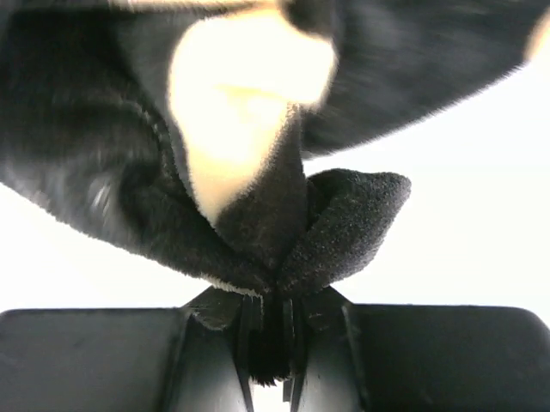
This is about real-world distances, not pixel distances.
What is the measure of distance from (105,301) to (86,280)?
0.019 meters

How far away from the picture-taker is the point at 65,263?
19.5cm

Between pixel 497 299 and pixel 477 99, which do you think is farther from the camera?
pixel 497 299

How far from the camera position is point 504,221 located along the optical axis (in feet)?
0.791

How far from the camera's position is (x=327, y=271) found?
100 mm

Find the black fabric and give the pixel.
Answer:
(258, 172)

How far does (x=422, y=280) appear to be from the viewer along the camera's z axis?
25.1cm

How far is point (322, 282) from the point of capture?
95 millimetres

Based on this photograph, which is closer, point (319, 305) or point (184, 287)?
point (319, 305)

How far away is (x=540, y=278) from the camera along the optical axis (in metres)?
0.275

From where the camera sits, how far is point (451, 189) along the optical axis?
0.725 ft

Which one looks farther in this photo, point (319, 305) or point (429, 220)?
point (429, 220)

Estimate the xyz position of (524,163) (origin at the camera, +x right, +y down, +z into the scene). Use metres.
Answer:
(0.167, -0.028, 0.223)

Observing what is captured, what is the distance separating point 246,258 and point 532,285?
285mm

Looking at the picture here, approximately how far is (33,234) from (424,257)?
9.76 inches

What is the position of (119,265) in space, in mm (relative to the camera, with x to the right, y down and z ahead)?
(-92, 36, 202)

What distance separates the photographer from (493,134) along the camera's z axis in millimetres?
210

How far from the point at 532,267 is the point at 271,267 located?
0.266 m
